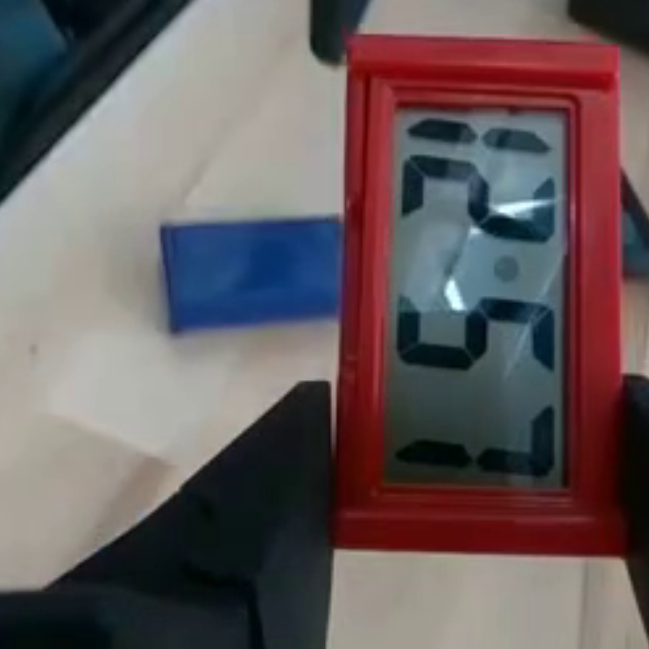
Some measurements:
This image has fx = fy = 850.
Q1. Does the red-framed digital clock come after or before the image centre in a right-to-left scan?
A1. before

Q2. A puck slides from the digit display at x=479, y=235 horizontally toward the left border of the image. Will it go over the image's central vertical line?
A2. yes

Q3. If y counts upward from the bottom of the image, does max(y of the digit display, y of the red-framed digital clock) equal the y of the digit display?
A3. yes

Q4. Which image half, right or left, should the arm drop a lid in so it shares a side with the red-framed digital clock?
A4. right

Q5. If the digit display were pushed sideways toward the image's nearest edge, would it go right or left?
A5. right

